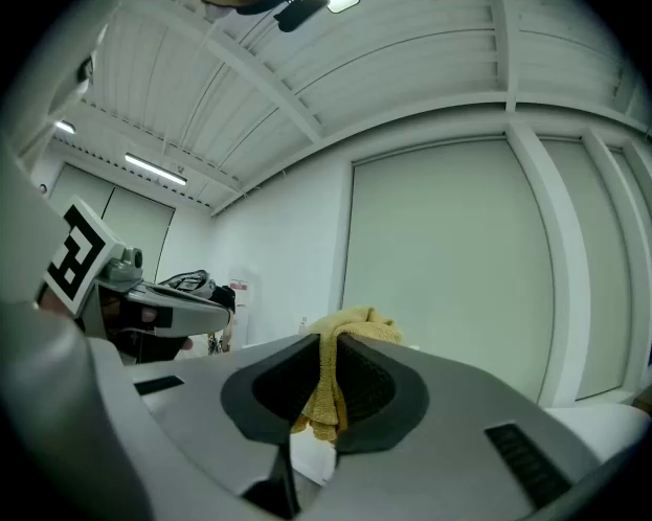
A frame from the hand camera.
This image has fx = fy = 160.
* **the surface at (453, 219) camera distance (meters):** 0.94
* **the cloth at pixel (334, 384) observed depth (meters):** 0.10
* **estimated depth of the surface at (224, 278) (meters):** 2.52
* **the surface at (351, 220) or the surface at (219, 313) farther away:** surface at (351, 220)
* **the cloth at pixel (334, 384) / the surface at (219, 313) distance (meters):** 0.13
